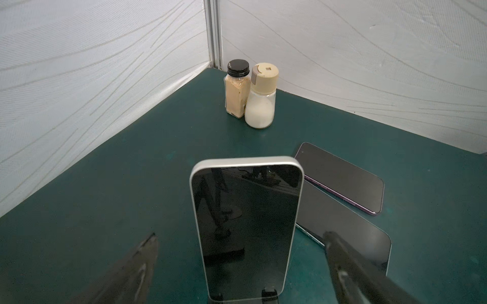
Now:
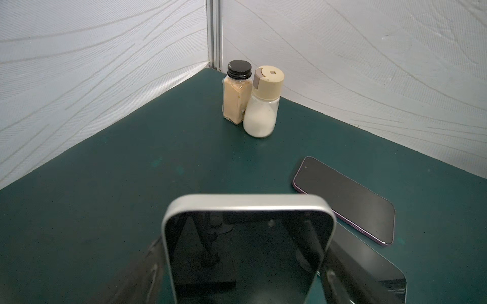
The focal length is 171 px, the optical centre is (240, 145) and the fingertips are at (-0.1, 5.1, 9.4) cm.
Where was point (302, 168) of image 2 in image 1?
[299, 152]
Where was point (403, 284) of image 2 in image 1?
[389, 245]
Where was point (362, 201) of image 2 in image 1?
[354, 179]
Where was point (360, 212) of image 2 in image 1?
[352, 188]
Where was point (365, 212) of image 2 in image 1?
[357, 187]
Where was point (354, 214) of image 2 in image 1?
[347, 190]
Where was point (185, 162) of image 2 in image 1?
[195, 154]
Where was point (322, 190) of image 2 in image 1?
[317, 171]
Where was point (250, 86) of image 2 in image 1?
[249, 82]
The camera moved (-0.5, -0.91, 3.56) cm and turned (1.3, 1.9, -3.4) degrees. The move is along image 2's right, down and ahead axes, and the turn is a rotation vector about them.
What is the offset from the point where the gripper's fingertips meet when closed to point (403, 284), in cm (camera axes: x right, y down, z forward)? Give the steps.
In image 1: (389, 245)
Lens distortion: small
Without the rotation = (389, 245) rotated by (-1.3, -1.9, 3.4) degrees = (375, 256)
Parallax in x = 375 - 403 = -28 px
Pixels from centre = 375 - 240 = 135 px
Depth = (focal length · move right - pixels from centre · move ahead) / parallax = (171 · (-0.5) - 135 · 3.56) / (-28) = (-85.5 - 480.6) / (-28) = -566.1 / (-28) = 20.2 cm
Right of the camera ≈ 19.5 cm
Down from the camera ≈ 15.4 cm
From the fingertips = (right, down, depth) - fingertips = (19.5, 15.4, 20.2) - (-0.1, 5.1, 9.4) = (19.6, 10.3, 10.8) cm
Between the fingers? no
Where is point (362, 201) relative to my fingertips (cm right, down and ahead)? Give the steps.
In image 1: (354, 179)
Lens distortion: small
Without the rotation = (354, 179) rotated by (-1.3, -1.9, 3.4) degrees = (344, 189)
Parallax in x = 344 - 362 = -18 px
Pixels from centre = 344 - 240 = 104 px
Depth = (focal length · move right - pixels from centre · move ahead) / parallax = (171 · (-0.5) - 104 · 3.56) / (-18) = (-85.5 - 370.24) / (-18) = -455.74 / (-18) = 25.3 cm
Right of the camera ≈ 18.2 cm
Down from the camera ≈ 7.8 cm
From the fingertips = (right, down, depth) - fingertips = (18.2, 7.8, 25.3) - (-0.1, 5.1, 9.4) = (18.3, 2.7, 15.9) cm
Between the fingers? no
